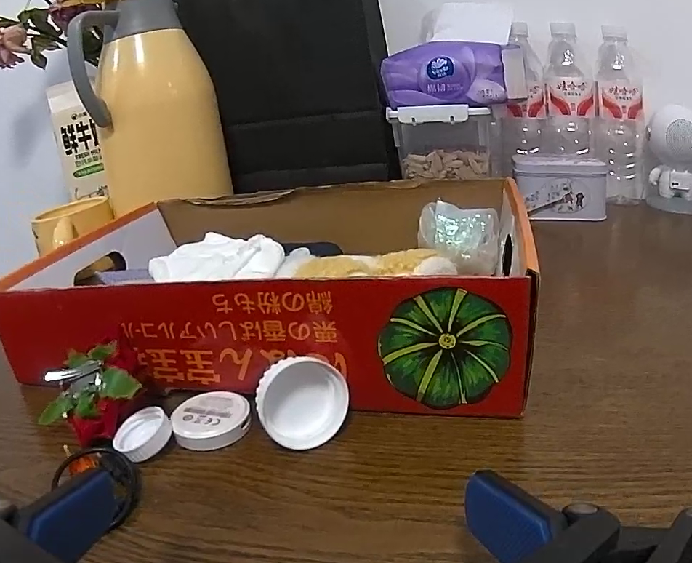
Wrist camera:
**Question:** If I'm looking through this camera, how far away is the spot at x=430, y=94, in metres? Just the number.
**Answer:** 0.546

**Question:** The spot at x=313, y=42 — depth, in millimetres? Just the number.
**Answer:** 579

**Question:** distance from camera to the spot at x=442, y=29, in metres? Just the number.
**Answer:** 0.575

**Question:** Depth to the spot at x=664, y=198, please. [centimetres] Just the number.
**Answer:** 59.0

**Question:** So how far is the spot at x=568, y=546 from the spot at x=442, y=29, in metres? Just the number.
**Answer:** 0.609

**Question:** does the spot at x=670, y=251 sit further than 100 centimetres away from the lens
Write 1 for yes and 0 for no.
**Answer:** 0

